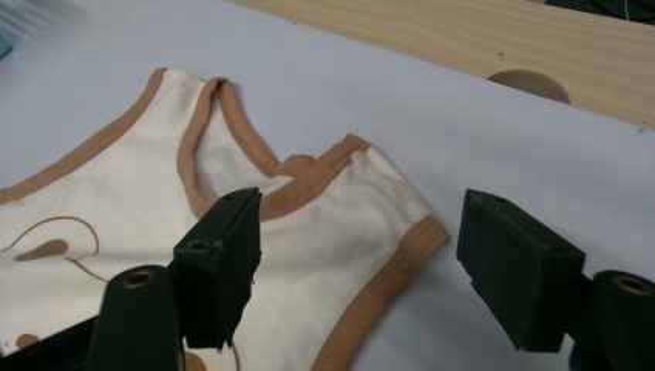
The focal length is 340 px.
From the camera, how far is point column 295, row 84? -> 20.0 centimeters
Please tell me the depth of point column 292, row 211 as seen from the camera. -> 16.2 centimeters
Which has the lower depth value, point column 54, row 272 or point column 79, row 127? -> point column 54, row 272
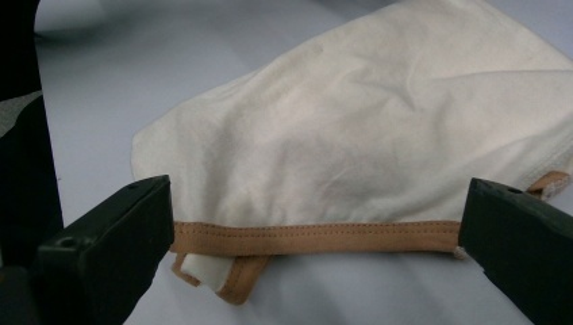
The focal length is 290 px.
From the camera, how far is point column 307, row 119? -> 15.3 centimeters
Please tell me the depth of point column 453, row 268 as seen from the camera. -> 11.8 centimeters
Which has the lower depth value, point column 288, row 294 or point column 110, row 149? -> point column 288, row 294
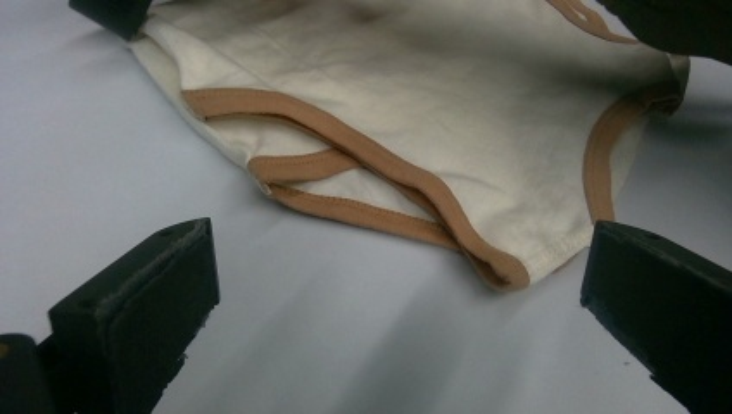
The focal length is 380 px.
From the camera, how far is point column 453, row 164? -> 17.5 centimeters
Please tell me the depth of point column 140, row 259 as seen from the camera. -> 6.6 centimeters
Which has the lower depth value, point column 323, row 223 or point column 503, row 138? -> point column 323, row 223
